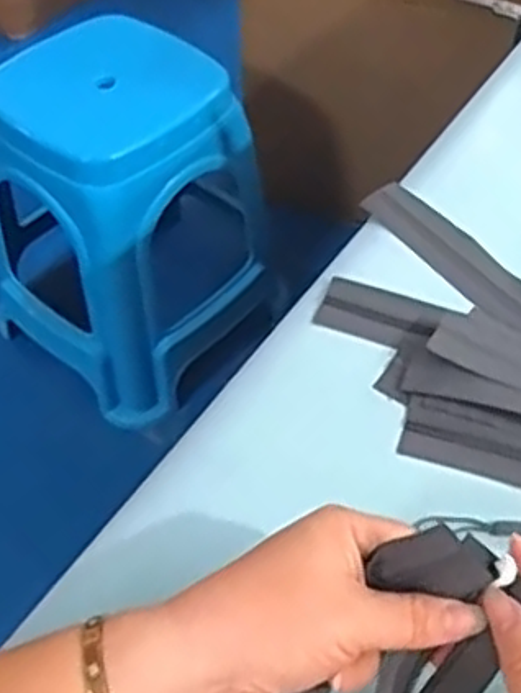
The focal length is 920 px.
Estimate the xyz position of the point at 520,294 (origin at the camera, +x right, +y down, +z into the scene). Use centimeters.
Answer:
(16.7, -3.3, 58.3)

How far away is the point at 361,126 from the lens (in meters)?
1.400

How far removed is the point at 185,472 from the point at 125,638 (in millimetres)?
141

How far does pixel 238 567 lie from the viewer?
0.381 meters

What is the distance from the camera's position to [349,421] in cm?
52.4

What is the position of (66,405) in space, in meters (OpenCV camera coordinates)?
(-0.317, 0.093, 1.572)

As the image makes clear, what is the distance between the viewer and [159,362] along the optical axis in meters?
1.357

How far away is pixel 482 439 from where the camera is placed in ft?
1.698

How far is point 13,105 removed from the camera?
1.224 metres

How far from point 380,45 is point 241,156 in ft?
0.930

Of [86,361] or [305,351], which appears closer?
[305,351]

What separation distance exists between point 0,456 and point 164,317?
42.3 centimetres

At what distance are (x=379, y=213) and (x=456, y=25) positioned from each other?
75.0 cm

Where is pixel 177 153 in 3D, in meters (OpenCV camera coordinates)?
(-0.106, -0.248, 1.179)

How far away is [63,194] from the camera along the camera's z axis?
1.179m

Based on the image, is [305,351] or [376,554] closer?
[376,554]

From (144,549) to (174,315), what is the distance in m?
0.883

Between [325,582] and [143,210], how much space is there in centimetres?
88.6

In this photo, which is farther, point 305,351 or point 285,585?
point 305,351

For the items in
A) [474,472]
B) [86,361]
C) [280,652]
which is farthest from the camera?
[86,361]

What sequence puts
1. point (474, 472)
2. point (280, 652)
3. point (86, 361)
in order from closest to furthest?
point (280, 652) → point (474, 472) → point (86, 361)

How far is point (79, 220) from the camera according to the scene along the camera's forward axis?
119.5cm

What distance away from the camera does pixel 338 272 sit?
1.931 feet
